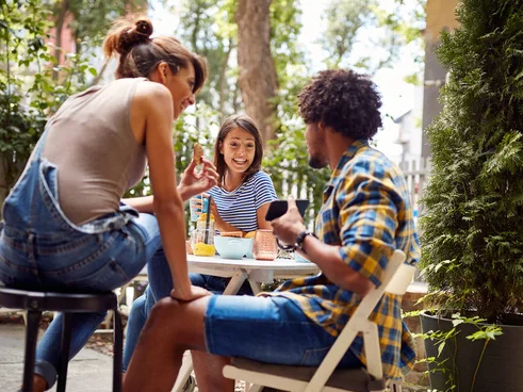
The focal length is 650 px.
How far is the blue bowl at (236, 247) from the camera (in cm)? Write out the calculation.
Endpoints: (214, 245), (252, 248)
Actual size ≈ 17.8 cm
Apparent size = √((252 - 214)² + (248 - 245)²) = 38 px
Distance = focal length × actual size / apparent size = 650 × 17.8 / 38 = 304.5 cm
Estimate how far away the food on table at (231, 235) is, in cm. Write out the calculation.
Endpoints: (218, 234), (243, 234)
Actual size ≈ 12.1 cm
Apparent size = 243 - 218 = 25 px
Distance = focal length × actual size / apparent size = 650 × 12.1 / 25 = 314.6 cm
